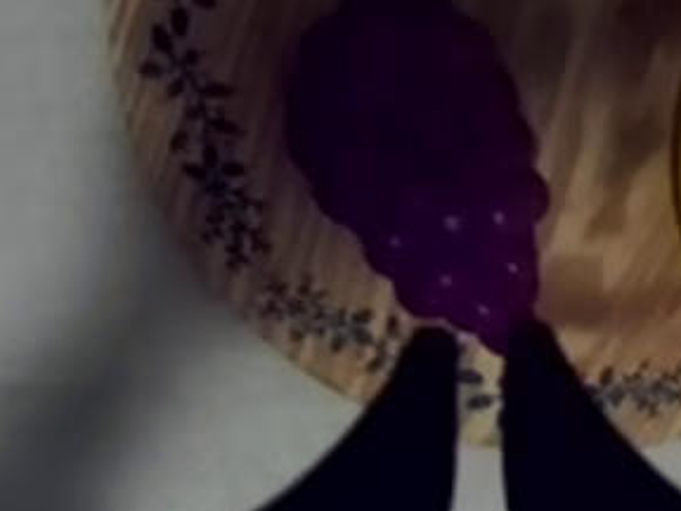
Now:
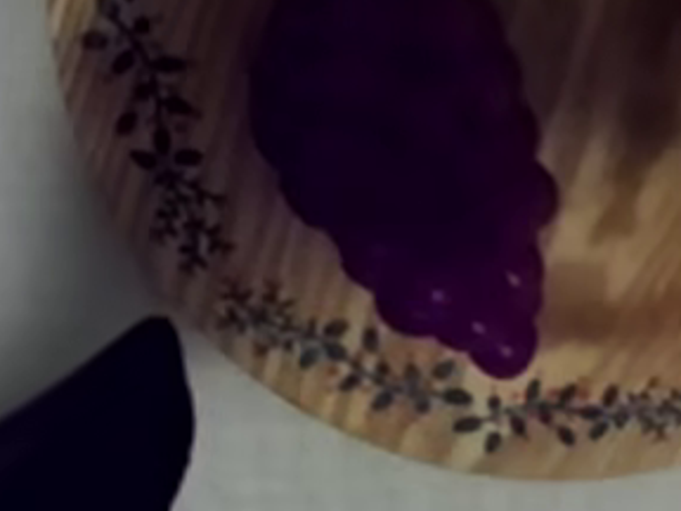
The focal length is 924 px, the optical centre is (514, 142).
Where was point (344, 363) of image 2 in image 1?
[370, 347]
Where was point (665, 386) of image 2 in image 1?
[656, 368]
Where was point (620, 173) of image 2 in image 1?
[610, 178]
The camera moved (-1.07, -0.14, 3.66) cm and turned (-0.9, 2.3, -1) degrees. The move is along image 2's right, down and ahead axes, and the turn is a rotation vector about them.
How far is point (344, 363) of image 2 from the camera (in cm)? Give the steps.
In image 1: (370, 347)
Lens distortion: too large to triangulate
Depth: about 24.7 cm
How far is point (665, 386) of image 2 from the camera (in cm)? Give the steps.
In image 1: (656, 368)
Lens distortion: too large to triangulate
Depth: about 26.8 cm
